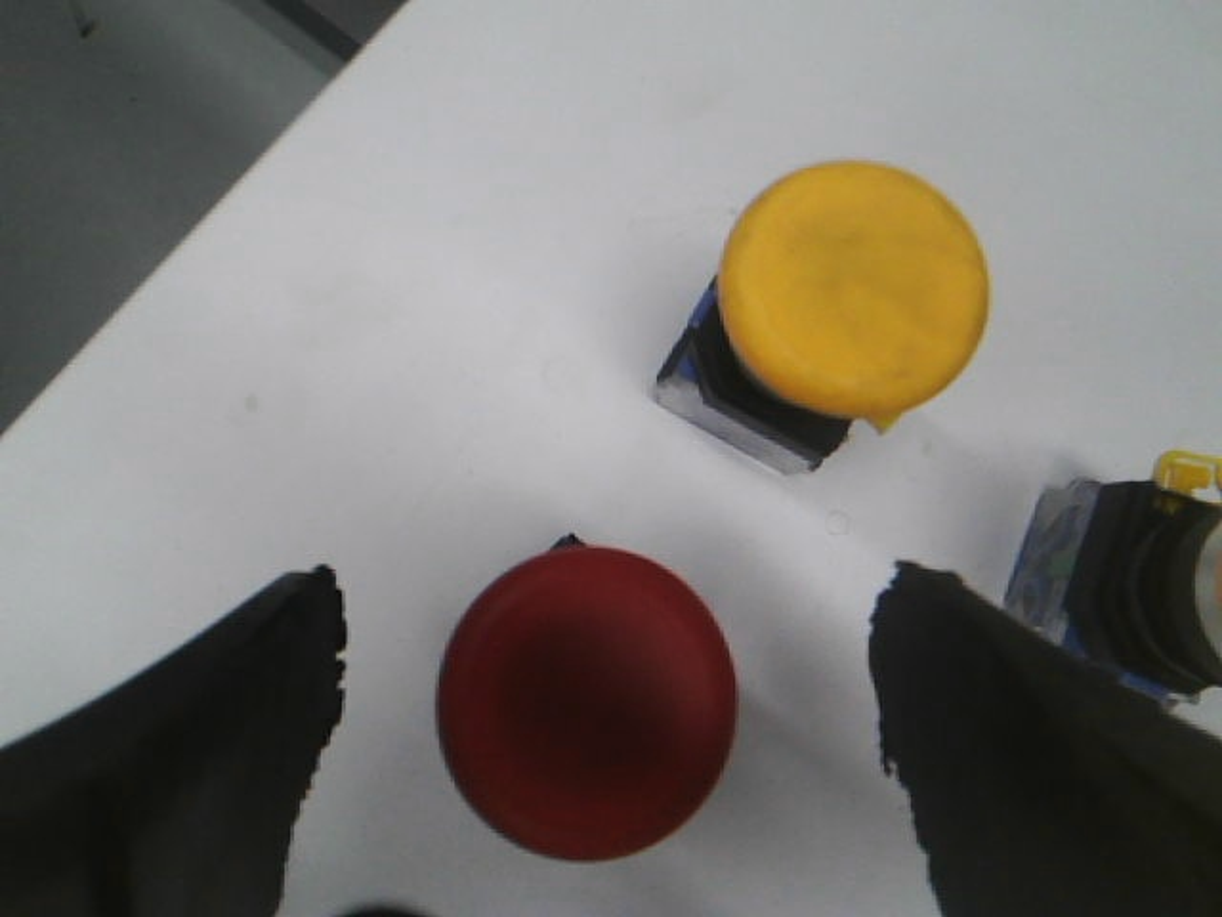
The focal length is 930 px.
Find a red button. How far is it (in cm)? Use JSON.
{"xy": [587, 696], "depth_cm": 11.9}
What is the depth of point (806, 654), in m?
0.195
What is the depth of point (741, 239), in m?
0.132
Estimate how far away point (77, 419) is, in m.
0.196
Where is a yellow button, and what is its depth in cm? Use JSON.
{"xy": [854, 276], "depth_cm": 13.0}
